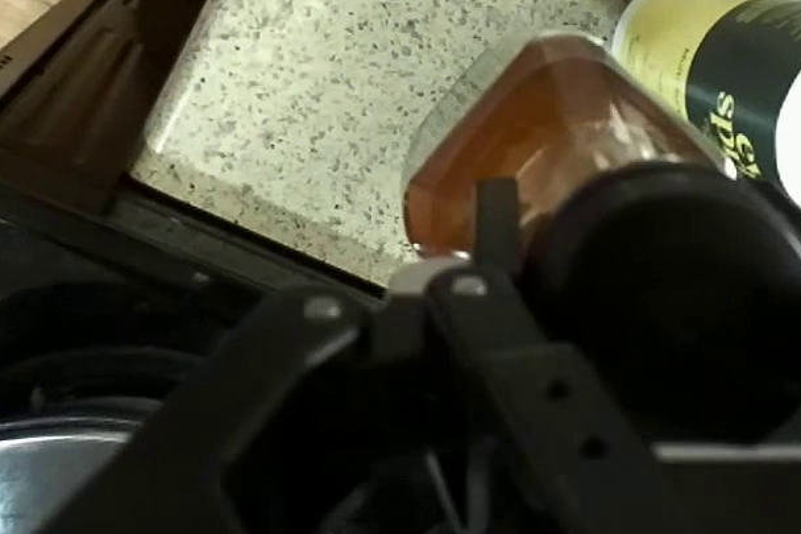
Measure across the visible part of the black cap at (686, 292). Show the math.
True size ≈ 4.3 cm
Edges: (582, 189), (796, 402)
Size in the image = √((796 − 582)² + (402 − 189)²) = 302 px
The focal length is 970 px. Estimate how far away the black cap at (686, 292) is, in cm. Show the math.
Depth = focal length × true size / size in the image = 970 × 4.3 / 302 = 13.8 cm
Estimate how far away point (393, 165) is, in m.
0.535
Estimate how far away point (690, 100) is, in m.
0.444
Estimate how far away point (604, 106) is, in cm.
20.3
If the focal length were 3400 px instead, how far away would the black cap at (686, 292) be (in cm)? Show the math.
Depth = focal length × true size / size in the image = 3400 × 4.3 / 302 = 48.4 cm
